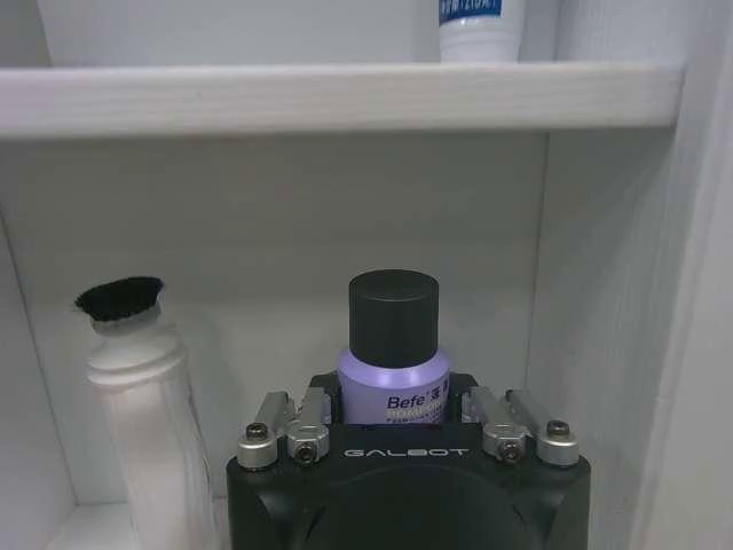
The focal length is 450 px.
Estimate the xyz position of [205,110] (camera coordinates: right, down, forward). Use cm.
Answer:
(-5.0, -5.2, 13.8)

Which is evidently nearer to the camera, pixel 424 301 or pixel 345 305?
pixel 424 301

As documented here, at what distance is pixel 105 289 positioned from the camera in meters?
0.186

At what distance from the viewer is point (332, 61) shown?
0.206 meters

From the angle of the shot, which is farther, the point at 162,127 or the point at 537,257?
the point at 537,257

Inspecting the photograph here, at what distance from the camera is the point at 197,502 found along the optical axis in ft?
0.672

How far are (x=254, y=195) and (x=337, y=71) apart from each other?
10.1 cm

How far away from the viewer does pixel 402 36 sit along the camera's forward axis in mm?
203

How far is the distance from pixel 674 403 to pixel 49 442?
285 millimetres

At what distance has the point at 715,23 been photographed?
0.113m

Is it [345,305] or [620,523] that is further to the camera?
[345,305]

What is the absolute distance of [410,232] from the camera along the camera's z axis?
0.233 m

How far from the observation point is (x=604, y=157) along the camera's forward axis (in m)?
0.171

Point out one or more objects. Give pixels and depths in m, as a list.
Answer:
- purple bottle (394, 366): 0.167 m

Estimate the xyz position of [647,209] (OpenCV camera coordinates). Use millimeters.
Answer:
(89, -23, 143)

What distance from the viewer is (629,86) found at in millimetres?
134

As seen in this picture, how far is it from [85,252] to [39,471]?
0.376 feet

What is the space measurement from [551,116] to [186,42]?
16.1 cm
